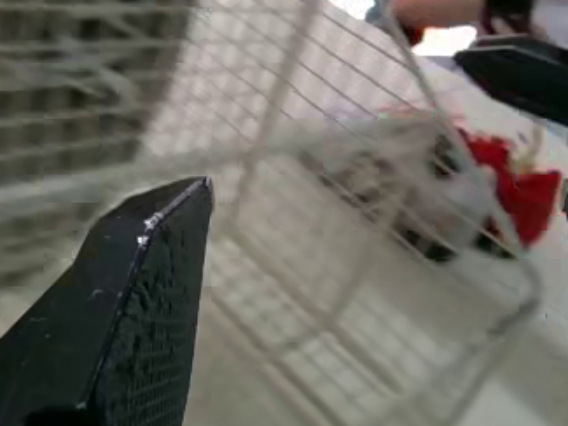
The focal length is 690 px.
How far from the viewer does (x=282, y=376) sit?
1.106ft

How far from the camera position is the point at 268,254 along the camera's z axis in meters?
0.397

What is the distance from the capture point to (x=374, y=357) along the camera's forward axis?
364 millimetres

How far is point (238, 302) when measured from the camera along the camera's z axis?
1.193 ft

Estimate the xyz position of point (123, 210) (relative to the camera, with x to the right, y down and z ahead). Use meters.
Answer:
(-0.019, 0.000, 0.085)

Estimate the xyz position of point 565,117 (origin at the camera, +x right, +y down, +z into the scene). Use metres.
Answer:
(0.142, -0.048, 0.340)

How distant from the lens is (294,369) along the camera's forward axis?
341 millimetres

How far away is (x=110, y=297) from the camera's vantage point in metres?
0.069

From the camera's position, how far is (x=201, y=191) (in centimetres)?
9.9

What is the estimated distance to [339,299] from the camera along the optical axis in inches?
14.74

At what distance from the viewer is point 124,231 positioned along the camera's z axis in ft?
0.259
